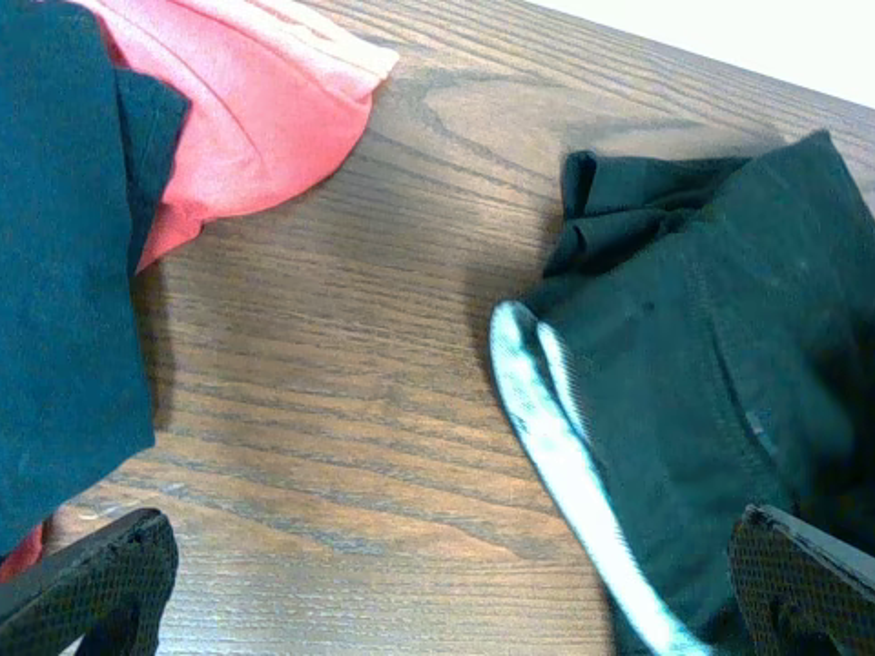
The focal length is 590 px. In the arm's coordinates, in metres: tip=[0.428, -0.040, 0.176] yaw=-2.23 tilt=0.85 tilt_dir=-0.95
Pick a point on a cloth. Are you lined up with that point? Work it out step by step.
Cloth: pixel (277, 75)
Spot straight below the gripper: (321, 539)
Gap right in the picture ≈ -0.044 m
Gap up in the picture ≈ 0.230 m
Picture right, in the arm's axes = (cos(yaw), sin(yaw)) = (cos(-2.23), sin(-2.23)) = (-0.612, -0.790)
Picture up, in the arm's axes = (-sin(yaw), cos(yaw)) = (0.790, -0.612)
Move = gap right × picture right + gap up × picture up = -0.044 × (-0.612, -0.790) + 0.230 × (0.790, -0.612) = (0.209, -0.106) m
New position = tip + move = (0.428, -0.040) + (0.209, -0.106) = (0.637, -0.146) m
Distance to move = √(0.209² + (-0.106)²) = 0.234 m
Lined up (within 0.02 m)? 0.234 ≥ 0.02, so no
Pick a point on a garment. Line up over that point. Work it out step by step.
Garment: pixel (22, 135)
Spot straight below the gripper: (321, 539)
Gap right in the picture ≈ -0.134 m
Gap up in the picture ≈ 0.148 m
Picture right, in the arm's axes = (cos(yaw), sin(yaw)) = (cos(-2.23), sin(-2.23)) = (-0.612, -0.790)
Picture up, in the arm's axes = (-sin(yaw), cos(yaw)) = (0.790, -0.612)
Move = gap right × picture right + gap up × picture up = -0.134 × (-0.612, -0.790) + 0.148 × (0.790, -0.612) = (0.199, 0.015) m
New position = tip + move = (0.428, -0.040) + (0.199, 0.015) = (0.627, -0.025) m
Distance to move = √(0.199² + 0.015²) = 0.200 m
Already lined up (within 0.02 m)? 0.200 ≥ 0.02, so no
